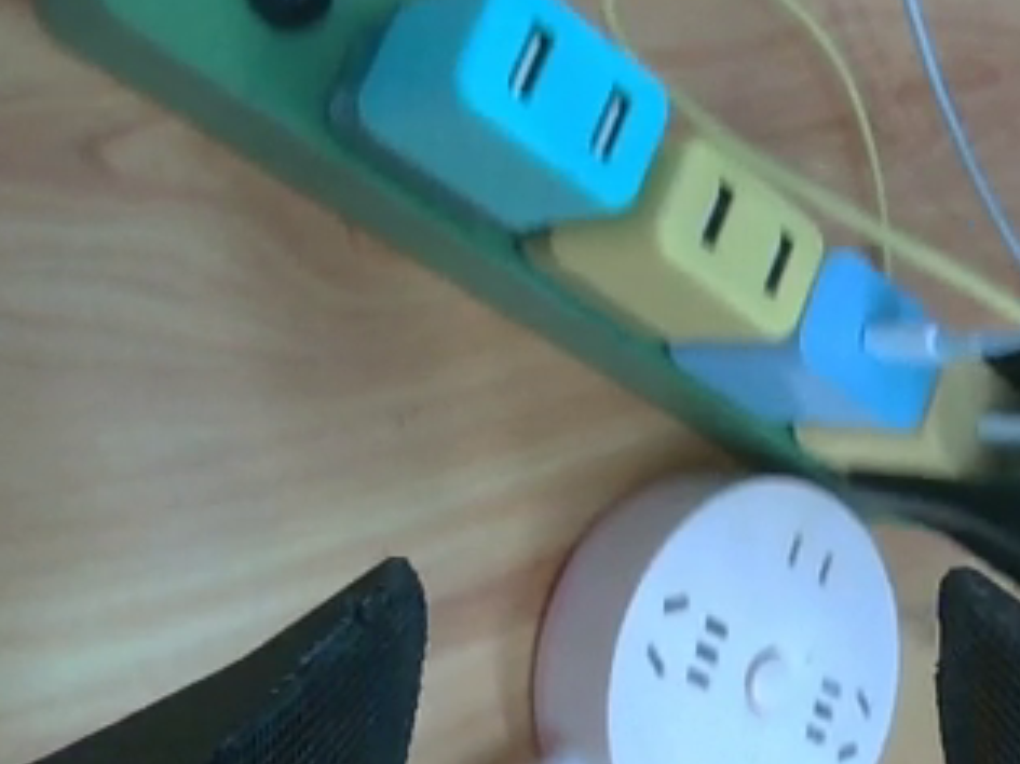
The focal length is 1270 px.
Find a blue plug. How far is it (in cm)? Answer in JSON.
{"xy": [493, 89], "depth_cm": 19.4}
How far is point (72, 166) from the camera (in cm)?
22.7
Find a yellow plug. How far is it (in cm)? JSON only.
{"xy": [710, 257], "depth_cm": 22.5}
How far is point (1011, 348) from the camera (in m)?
0.29
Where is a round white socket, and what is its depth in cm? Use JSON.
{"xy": [717, 655], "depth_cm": 29.8}
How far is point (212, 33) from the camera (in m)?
0.21
